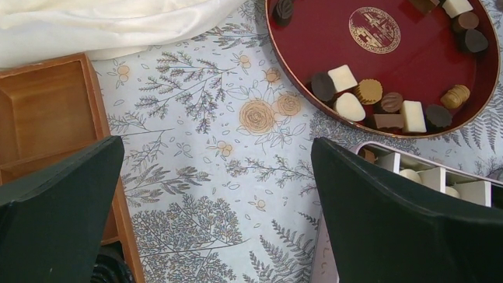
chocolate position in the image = [358, 92]
